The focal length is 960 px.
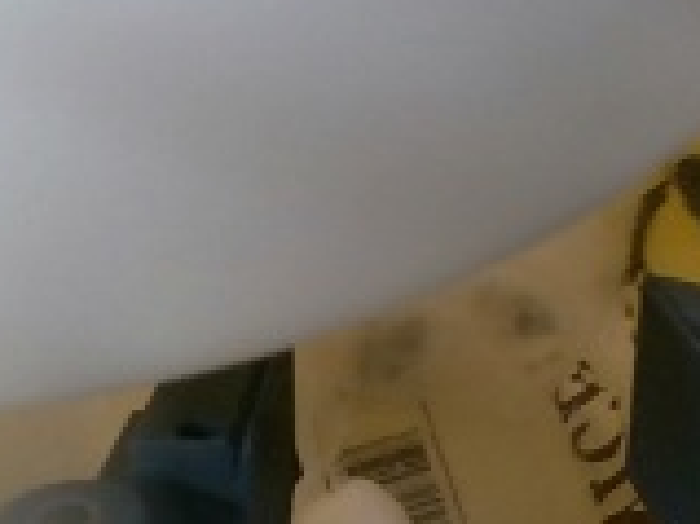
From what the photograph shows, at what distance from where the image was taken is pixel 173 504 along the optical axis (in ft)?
0.244

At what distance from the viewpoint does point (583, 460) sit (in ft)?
0.763

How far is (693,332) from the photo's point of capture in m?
0.088

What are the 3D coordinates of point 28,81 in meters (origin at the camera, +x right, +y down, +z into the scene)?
(-0.020, -0.011, 0.060)

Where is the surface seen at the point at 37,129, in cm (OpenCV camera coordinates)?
(-2.0, -0.8, 6.1)

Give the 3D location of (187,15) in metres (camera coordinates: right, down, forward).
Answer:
(-0.010, -0.015, 0.060)

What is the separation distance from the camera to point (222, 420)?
0.079 meters

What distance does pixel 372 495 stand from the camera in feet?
0.730

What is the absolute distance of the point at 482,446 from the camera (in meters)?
0.238

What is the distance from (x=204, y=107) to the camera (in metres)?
0.063

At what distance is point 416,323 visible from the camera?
10.05 inches

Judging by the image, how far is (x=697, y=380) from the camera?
0.277 feet
